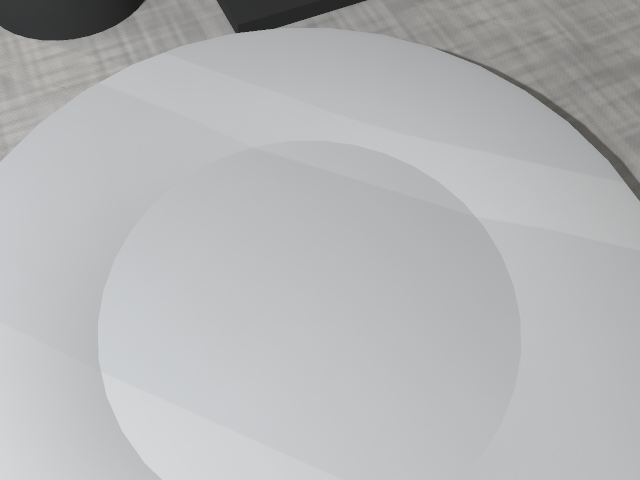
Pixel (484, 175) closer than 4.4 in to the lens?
no

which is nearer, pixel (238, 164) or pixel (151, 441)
pixel (151, 441)

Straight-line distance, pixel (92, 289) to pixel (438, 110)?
5.6 in

